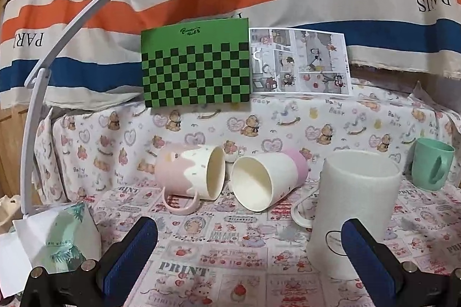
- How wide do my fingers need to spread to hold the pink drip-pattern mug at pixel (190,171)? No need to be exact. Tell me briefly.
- Width-wise, the pink drip-pattern mug at pixel (190,171) comes in at 111 mm.
